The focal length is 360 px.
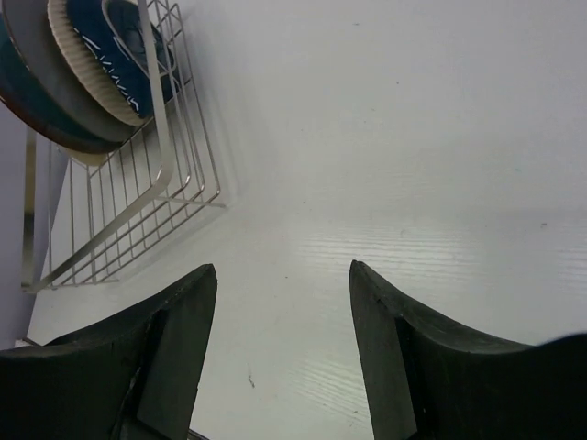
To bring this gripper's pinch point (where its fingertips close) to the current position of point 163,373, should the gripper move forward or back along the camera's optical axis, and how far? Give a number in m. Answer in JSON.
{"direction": "back", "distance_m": 0.059}

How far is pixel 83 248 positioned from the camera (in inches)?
15.53

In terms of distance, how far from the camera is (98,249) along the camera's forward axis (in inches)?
22.25

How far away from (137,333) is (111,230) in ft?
1.095

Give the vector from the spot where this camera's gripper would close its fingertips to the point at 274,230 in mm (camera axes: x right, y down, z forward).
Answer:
(-16, -11, 235)

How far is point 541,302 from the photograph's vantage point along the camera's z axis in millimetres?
239

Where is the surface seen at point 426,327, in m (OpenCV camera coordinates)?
(0.029, 0.023, 0.081)

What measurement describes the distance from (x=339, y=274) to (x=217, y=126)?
0.262 m

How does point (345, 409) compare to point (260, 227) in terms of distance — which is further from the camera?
point (260, 227)

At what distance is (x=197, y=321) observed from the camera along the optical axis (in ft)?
0.395

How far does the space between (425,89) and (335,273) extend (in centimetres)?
18.2

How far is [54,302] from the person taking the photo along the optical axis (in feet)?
2.120

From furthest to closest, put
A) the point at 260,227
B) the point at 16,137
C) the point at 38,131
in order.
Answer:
1. the point at 16,137
2. the point at 38,131
3. the point at 260,227

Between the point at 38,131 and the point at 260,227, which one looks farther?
the point at 38,131

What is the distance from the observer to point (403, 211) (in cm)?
30.6

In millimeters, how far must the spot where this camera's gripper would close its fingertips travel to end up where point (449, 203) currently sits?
190

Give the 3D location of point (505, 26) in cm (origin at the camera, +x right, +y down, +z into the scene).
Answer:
(16.9, -15.7, 28.7)

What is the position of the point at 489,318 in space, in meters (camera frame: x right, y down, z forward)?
(0.137, 0.068, 0.254)

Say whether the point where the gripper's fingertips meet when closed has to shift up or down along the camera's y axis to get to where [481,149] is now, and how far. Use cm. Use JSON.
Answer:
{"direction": "up", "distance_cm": 7.6}

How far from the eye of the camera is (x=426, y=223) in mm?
294

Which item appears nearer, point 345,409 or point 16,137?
point 345,409

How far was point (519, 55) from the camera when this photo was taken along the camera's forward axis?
27.7 cm

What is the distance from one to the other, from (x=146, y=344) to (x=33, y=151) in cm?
60.8

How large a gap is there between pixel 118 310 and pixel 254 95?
0.358 m

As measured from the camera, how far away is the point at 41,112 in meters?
0.419

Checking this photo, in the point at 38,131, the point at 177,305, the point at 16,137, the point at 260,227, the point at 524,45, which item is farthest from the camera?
the point at 16,137

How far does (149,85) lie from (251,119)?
13.5cm
